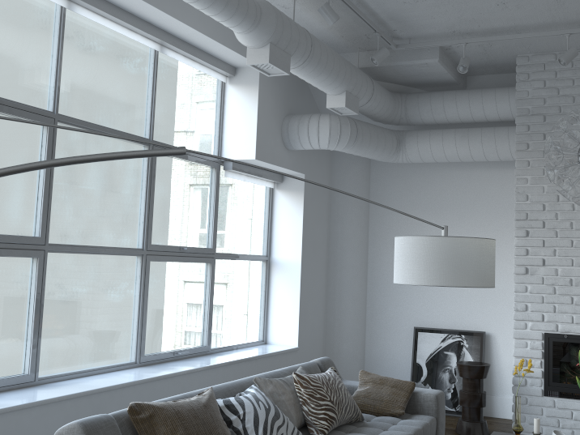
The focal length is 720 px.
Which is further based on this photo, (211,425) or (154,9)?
(154,9)

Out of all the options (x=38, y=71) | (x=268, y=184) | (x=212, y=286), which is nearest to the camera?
(x=212, y=286)

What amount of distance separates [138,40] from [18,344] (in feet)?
55.8

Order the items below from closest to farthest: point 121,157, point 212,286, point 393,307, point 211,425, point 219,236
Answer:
point 121,157 → point 211,425 → point 212,286 → point 393,307 → point 219,236

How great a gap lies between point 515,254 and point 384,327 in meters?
1.66

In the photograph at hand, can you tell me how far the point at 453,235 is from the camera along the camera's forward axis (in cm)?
685

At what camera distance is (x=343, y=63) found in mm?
5468

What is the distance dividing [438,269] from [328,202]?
4.28 m

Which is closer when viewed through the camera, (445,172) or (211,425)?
(211,425)

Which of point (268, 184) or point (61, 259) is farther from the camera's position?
point (61, 259)

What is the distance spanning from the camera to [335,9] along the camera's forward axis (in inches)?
208

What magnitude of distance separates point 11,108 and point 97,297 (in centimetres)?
1953

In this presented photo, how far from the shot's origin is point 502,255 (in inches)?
261

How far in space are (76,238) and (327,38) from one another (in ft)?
56.6

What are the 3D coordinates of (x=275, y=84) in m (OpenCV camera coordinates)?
(-0.13, -1.13, 6.08)

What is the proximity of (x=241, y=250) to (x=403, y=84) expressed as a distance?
107ft

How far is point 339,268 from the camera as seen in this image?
278 inches

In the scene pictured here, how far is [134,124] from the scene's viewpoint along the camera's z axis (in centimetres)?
2426

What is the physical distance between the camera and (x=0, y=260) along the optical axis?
20054 millimetres

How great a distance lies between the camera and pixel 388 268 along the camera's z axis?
7122 mm

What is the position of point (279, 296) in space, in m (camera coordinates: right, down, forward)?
(-0.09, 0.73, 6.64)

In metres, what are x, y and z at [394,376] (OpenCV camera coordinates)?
(1.02, 1.55, 7.01)

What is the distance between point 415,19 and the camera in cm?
540
